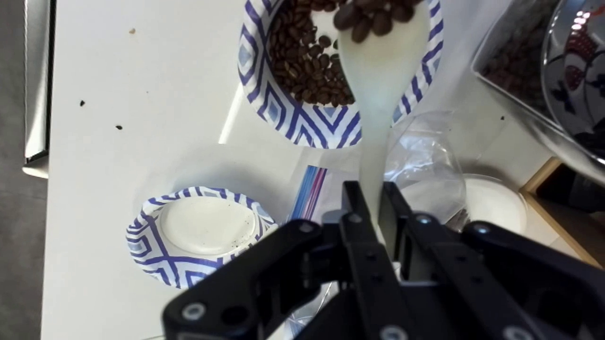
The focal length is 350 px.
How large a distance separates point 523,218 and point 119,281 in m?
0.48

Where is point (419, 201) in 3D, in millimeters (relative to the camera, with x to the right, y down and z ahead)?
(101, 27, 306)

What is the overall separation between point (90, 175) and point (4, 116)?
3.811 feet

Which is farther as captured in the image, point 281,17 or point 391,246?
point 281,17

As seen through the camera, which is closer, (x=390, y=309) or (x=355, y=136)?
(x=390, y=309)

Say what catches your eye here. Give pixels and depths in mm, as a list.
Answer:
- white plastic spoon (378, 89): 147 mm
- blue-and-white patterned paper bowl (326, 127): 294 mm

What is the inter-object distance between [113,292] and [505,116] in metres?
0.48

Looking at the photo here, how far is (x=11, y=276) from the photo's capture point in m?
1.60

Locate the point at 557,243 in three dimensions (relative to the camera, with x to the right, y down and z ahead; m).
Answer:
(0.286, 0.082, 0.392)

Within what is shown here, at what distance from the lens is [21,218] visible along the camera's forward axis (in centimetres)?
141.2

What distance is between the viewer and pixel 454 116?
13.06 inches

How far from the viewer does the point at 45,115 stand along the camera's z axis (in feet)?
1.11

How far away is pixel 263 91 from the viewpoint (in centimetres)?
26.3

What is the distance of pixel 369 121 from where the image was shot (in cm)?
15.1

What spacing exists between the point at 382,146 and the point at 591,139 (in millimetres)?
113

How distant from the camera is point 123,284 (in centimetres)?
42.1

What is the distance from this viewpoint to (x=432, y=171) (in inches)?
11.46

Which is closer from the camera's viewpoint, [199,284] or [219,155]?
[199,284]
